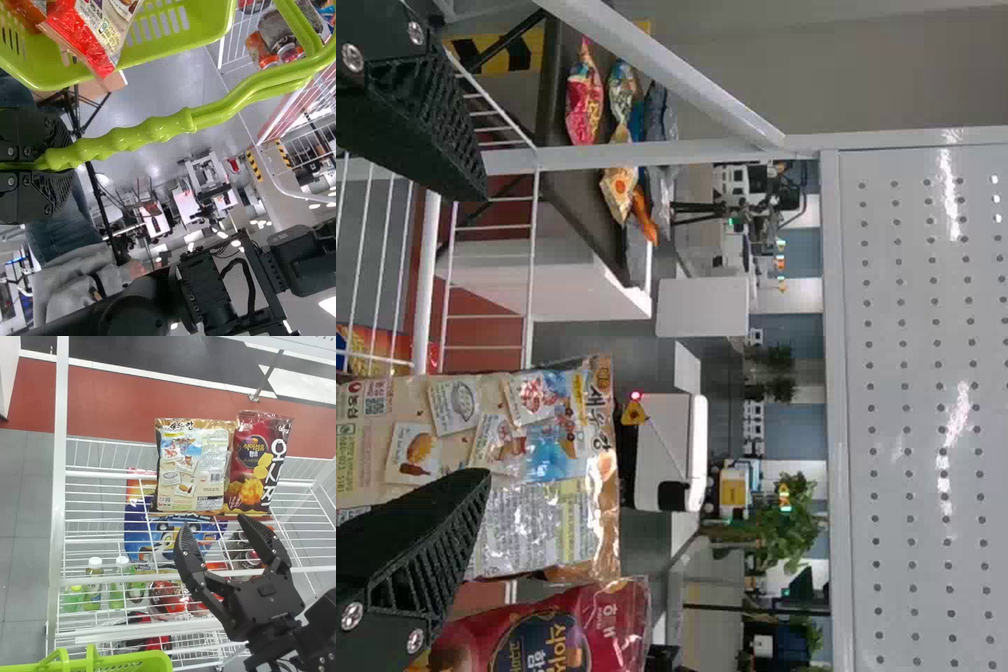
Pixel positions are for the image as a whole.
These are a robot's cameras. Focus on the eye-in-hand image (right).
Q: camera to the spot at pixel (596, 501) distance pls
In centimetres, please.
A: 41.2 centimetres.
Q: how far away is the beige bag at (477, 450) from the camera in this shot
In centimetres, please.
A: 38.1 centimetres.
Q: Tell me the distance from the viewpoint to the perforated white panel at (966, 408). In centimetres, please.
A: 39.5 centimetres.
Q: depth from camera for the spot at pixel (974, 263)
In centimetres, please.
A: 40.7 centimetres.
